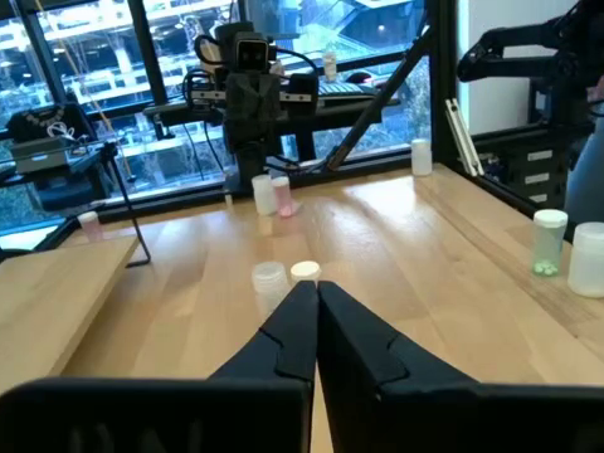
(1) Tell me the distance from the camera to the spot at pixel <288, 155>.
Options: 1.125 m | 1.581 m
Solution: 1.125 m
(2) Tell me the distance from the camera to the spot at pixel <101, 68>.
Options: 2.739 m | 1.370 m
Solution: 2.739 m
(3) Tell me the distance from the camera to the spot at pixel <20, 370>.
Options: 0.110 m | 0.189 m | 0.326 m
Solution: 0.326 m
(4) Tell me the distance from the camera to the spot at pixel <72, 313>.
Options: 0.396 m | 0.817 m
Solution: 0.396 m
